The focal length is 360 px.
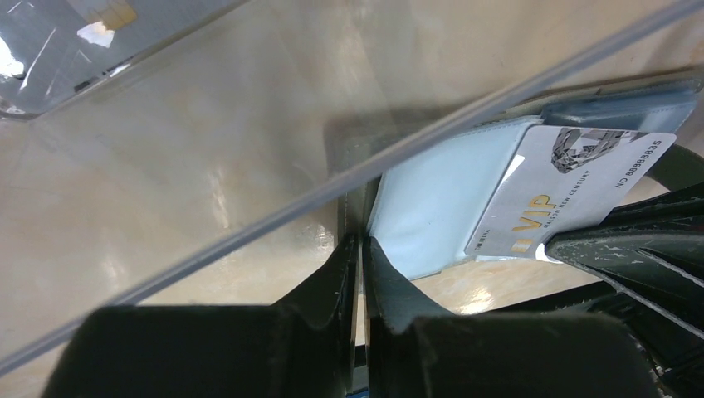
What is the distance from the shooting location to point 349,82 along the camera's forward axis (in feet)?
0.330

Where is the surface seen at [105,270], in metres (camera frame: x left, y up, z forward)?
(0.086, -0.024, 0.121)

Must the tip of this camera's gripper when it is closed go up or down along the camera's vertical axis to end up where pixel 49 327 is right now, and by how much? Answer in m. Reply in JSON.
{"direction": "down", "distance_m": 0.029}

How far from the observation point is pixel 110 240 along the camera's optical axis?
112mm

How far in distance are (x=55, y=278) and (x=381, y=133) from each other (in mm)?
117

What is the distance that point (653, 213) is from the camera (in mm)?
154

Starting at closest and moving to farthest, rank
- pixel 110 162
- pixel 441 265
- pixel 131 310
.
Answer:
1. pixel 131 310
2. pixel 110 162
3. pixel 441 265

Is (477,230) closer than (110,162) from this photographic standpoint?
No

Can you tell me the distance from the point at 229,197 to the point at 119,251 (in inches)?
1.61

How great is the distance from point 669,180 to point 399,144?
0.157 m

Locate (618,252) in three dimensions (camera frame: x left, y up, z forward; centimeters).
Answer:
(-11.9, -2.4, 16.1)

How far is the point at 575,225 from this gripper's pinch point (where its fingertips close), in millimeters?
105

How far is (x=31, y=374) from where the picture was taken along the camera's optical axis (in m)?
0.149

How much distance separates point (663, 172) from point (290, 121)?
19.4 cm

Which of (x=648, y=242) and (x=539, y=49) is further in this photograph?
(x=648, y=242)

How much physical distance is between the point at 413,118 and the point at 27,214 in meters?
0.114

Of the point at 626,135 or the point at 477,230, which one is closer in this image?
the point at 626,135

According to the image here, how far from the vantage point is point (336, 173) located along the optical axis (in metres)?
0.123

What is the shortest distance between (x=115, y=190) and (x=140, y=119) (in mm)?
25

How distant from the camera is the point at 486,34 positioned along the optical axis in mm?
104

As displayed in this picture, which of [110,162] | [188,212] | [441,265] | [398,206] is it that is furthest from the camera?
[441,265]

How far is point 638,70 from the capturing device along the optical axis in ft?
0.450

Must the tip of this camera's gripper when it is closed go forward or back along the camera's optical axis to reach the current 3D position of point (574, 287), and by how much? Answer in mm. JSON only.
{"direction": "forward", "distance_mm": 168}

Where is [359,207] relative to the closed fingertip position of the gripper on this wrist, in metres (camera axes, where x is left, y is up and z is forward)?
(-0.001, 0.016, -0.012)

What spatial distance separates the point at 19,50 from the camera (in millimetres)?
71

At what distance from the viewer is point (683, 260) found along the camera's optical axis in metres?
0.151

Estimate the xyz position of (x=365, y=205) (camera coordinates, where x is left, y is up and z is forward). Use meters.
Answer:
(-0.003, -0.002, 0.137)
